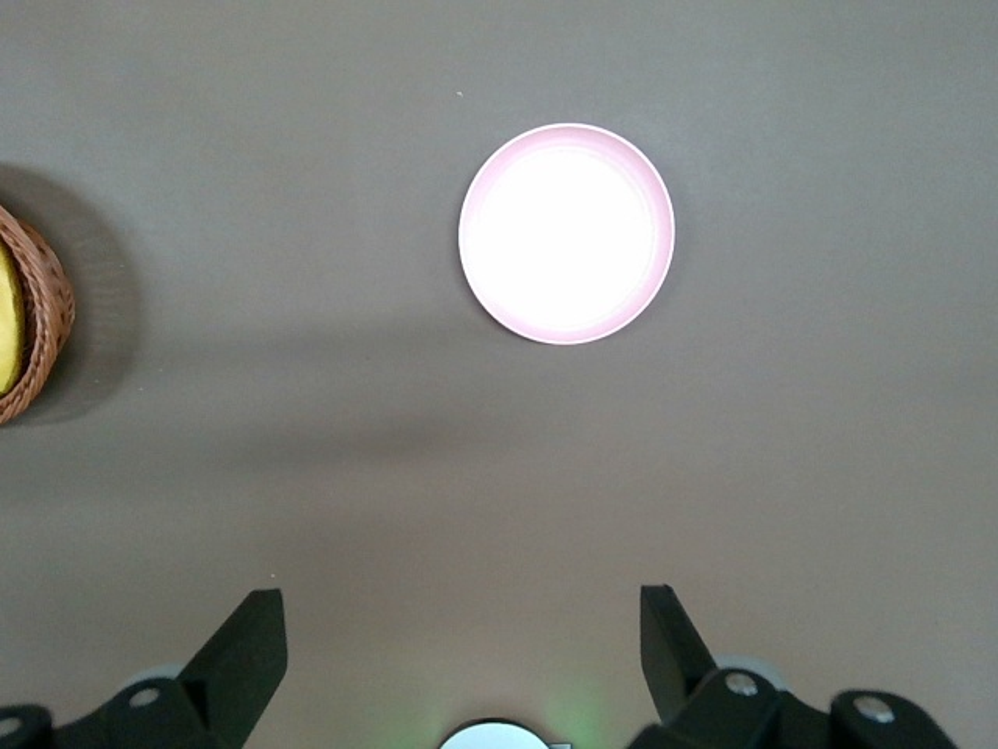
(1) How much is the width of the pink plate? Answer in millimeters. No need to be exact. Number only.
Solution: 197
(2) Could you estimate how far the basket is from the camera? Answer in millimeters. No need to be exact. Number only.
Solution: 517
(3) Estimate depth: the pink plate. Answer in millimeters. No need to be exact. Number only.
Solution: 564
